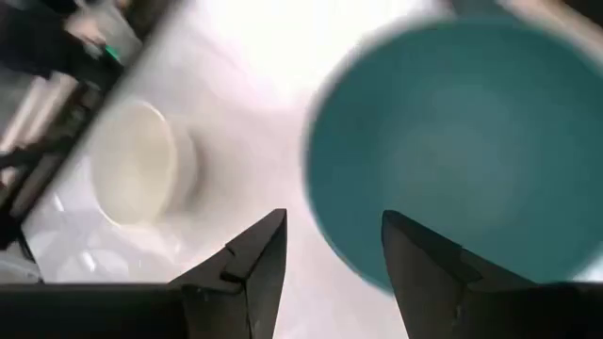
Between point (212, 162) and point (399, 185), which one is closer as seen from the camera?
point (399, 185)

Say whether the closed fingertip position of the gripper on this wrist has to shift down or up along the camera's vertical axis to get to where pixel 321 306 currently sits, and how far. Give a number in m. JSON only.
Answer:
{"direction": "down", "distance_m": 0.133}

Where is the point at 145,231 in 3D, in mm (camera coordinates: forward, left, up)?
(454, 240, -89)

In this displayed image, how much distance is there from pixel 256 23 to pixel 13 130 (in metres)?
0.557

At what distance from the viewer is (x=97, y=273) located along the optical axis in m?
0.492

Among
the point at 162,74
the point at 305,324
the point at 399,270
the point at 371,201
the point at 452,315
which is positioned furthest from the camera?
the point at 162,74

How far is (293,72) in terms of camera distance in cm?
37.4

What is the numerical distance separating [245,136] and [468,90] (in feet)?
0.890

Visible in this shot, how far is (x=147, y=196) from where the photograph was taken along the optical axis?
0.420 metres

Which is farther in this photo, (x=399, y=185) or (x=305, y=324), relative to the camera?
(x=305, y=324)

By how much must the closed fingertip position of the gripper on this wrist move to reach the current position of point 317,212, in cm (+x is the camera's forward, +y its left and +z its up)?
(7.4, 0.4, -0.6)

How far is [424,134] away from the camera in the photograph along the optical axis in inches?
8.62

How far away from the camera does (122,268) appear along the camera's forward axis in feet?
1.543

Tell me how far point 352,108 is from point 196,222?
30.1 centimetres

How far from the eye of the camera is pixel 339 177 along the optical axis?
0.209 m

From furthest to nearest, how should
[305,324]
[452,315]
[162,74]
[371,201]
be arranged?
[162,74] > [305,324] > [371,201] > [452,315]

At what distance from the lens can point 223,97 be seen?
1.353ft

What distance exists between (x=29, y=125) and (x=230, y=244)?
0.719m

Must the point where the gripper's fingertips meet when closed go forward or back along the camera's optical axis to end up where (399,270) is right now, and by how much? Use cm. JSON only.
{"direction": "back", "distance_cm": 2.1}

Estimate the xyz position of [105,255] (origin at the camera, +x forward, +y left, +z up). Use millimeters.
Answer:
(487, 324, -135)

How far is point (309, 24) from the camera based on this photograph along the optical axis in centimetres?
37.0

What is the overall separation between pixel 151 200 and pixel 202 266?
1.305ft

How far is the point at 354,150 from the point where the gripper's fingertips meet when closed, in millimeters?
117

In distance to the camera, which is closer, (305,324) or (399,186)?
(399,186)

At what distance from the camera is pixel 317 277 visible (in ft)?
1.135

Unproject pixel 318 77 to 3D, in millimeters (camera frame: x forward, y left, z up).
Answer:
(361, -16, 111)

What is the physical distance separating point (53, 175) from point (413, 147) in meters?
0.634
